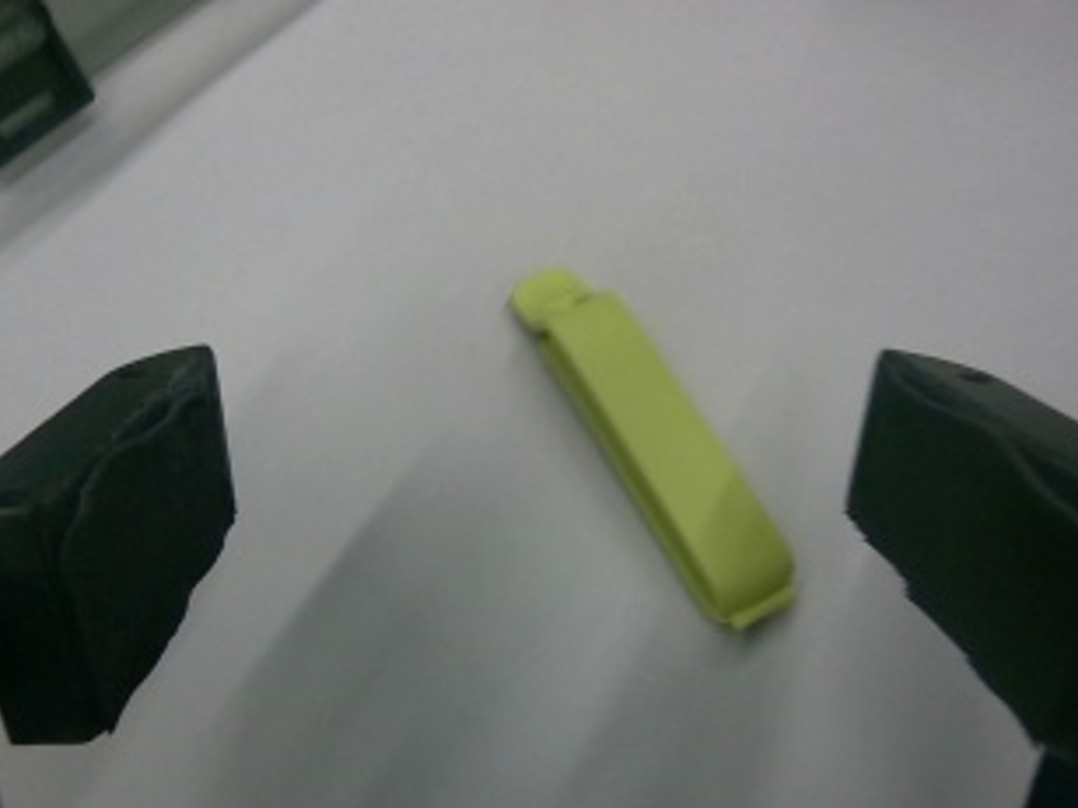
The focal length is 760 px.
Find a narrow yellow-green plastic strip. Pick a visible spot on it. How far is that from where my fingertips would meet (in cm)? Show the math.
Where the fingertips would meet: at (557, 433), depth ≈ 11.2 cm
Narrow yellow-green plastic strip: at (708, 519), depth ≈ 10.9 cm
Forward = object depth - fingertip depth = 10.9 - 11.2 = -0.3 cm
Right of the fingertips ≈ 2.2 cm
Down from the fingertips ≈ 1.2 cm
Straight-line distance = √(forward² + right² + down²) = √((-0.3)² + 2.2² + 1.2²) = 2.5 cm
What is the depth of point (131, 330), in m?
0.136
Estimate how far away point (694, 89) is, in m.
0.164
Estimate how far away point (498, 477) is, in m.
0.122
